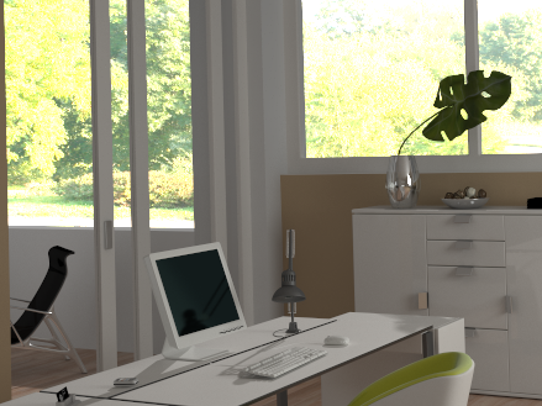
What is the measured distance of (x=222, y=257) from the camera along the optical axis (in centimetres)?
469

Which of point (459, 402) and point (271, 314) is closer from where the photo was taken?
point (459, 402)

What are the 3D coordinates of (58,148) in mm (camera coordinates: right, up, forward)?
(-2841, 752, 15083)

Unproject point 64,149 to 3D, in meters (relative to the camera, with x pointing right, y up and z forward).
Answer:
(-2.76, 0.74, 15.09)

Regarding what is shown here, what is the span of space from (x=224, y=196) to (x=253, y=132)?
21.9 inches

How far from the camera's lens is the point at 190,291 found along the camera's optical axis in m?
4.45

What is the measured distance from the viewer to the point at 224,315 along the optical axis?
457cm

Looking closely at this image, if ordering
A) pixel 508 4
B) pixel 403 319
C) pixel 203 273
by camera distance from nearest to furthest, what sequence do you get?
pixel 203 273
pixel 403 319
pixel 508 4

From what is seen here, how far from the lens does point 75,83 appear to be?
1505cm

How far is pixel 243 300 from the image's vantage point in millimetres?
7431

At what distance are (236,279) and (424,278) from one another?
1.39 metres

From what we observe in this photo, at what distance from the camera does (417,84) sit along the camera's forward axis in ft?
23.2

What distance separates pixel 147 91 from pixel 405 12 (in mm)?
1808

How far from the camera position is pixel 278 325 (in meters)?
5.13

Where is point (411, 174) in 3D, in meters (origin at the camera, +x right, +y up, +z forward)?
(0.87, 0.17, 6.70)

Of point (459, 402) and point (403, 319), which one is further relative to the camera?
point (403, 319)

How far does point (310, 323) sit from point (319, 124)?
262 cm

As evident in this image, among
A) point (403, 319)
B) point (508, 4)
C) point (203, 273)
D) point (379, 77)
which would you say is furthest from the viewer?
point (379, 77)

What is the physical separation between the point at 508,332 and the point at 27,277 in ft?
13.6

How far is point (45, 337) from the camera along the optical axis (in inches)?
348

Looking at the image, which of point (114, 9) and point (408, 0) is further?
point (408, 0)

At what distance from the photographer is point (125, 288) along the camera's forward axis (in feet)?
20.9

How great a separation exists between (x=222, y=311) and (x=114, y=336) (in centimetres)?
185
